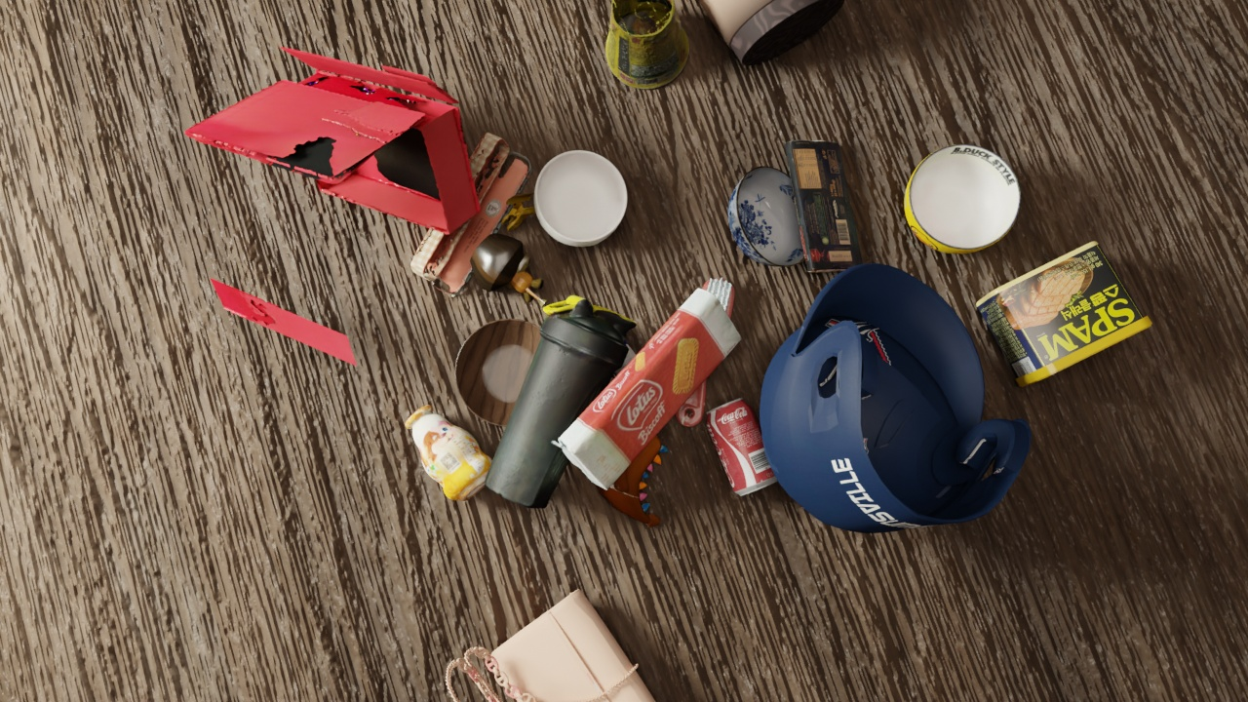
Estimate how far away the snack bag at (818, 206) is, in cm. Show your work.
Edges: (812, 140), (835, 271)
Physical size ≈ 14.9 cm
Apparent size = sqrt((835 - 812)^2 + (271 - 140)^2) = 133 px
Focal length ≈ 890 px
Depth = focal length * physical size / apparent size = 890 * 14.9 / 133 = 99.7 cm
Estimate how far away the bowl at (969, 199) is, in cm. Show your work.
Edges: (903, 199), (1020, 199)
Physical size ≈ 12.8 cm
Apparent size = 1020 - 903 = 117 px
Depth = focal length * physical size / apparent size = 890 * 12.8 / 117 = 97.4 cm
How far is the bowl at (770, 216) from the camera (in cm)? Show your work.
Edges: (765, 166), (765, 264)
Physical size ≈ 10.9 cm
Apparent size = 264 - 166 = 98 px
Depth = focal length * physical size / apparent size = 890 * 10.9 / 98 = 99.0 cm
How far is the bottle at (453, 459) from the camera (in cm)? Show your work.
Edges: (414, 411), (479, 490)
Physical size ≈ 11.2 cm
Apparent size = sqrt((479 - 414)^2 + (490 - 411)^2) = 102 px
Depth = focal length * physical size / apparent size = 890 * 11.2 / 102 = 97.7 cm
